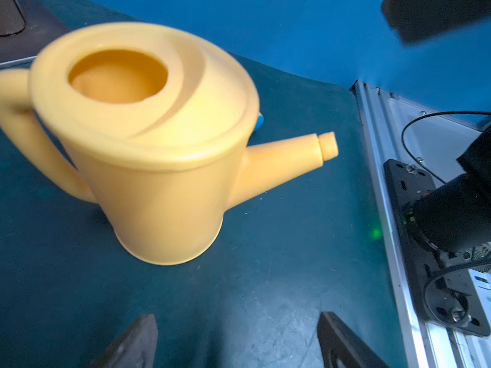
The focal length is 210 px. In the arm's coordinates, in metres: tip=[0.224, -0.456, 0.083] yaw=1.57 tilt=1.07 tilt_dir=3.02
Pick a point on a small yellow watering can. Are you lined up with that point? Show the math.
Small yellow watering can: at (151, 159)
Where the gripper would land if lowered vertically: (218, 322)
Offset right in the picture: about -0.041 m
Offset up in the picture: about 0.037 m
Picture right, in the arm's axes = (cos(yaw), sin(yaw)) = (cos(1.57), sin(1.57)) = (0.001, 1.000)
Picture up, in the arm's axes = (-sin(yaw), cos(yaw)) = (-1.000, 0.001)
Move = offset right * picture right + offset up * picture up = -0.041 * (0.001, 1.000) + 0.037 * (-1.000, 0.001) = (-0.037, -0.041) m
New position = tip + move = (0.224, -0.456) + (-0.037, -0.041) = (0.187, -0.497) m
Length of the move = sqrt((-0.037)^2 + (-0.041)^2) = 0.055 m
Lined up (within 0.02 m)? 0.055 >= 0.02, so no
